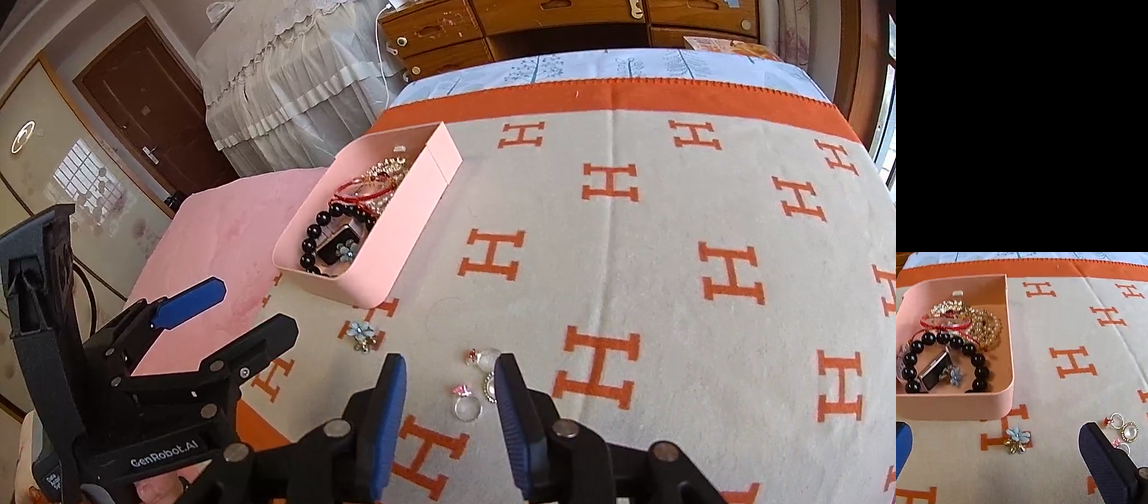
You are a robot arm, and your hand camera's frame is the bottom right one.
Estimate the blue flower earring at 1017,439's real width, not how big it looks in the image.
Approx. 2.0 centimetres
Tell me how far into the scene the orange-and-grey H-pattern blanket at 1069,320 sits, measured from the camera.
Approx. 29.4 centimetres
